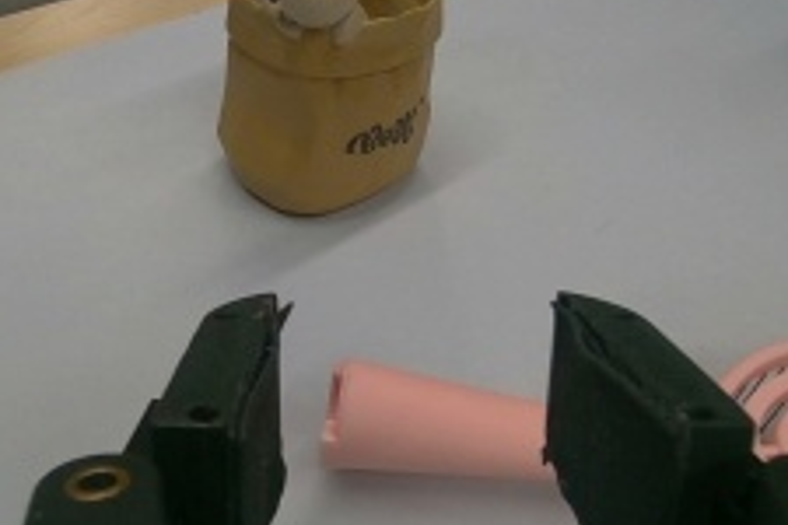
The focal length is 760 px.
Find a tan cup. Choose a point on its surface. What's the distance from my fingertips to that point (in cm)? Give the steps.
Where the fingertips would meet: pixel (405, 362), depth ≈ 11.4 cm
Tan cup: pixel (327, 110), depth ≈ 26.6 cm
Ahead = object depth - fingertip depth = 26.6 - 11.4 = 15.2 cm
Right of the fingertips ≈ -1.4 cm
Down from the fingertips ≈ -7.8 cm
Distance = √(ahead² + right² + down²) = √(15.2² + (-1.4)² + (-7.8)²) = 17.1 cm
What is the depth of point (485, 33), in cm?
41.9
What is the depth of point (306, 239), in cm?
29.2
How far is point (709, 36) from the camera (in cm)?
43.3
